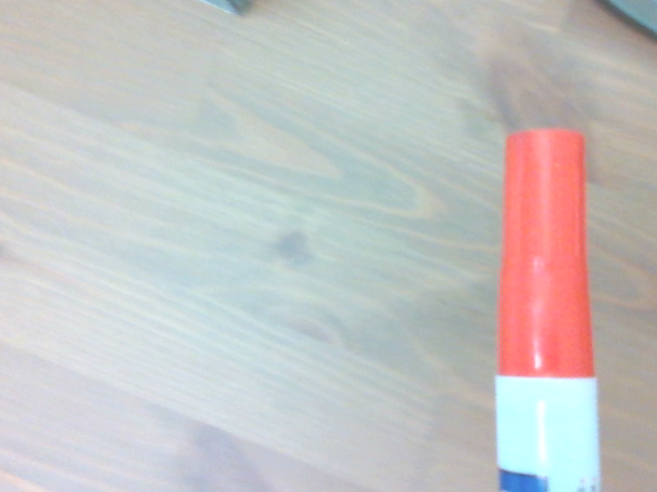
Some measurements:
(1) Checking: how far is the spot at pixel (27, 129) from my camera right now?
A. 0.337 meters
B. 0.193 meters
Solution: A.
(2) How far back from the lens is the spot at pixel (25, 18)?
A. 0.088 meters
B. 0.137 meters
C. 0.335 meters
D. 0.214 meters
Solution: C.
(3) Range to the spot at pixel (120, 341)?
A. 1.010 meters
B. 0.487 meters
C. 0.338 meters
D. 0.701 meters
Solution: C.
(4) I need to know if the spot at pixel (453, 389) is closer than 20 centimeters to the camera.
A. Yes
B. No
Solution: B.
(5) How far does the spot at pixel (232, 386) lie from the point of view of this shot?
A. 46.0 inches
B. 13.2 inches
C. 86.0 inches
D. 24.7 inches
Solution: B.
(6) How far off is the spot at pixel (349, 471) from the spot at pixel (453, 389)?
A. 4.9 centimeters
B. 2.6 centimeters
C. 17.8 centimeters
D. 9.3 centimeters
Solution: A.
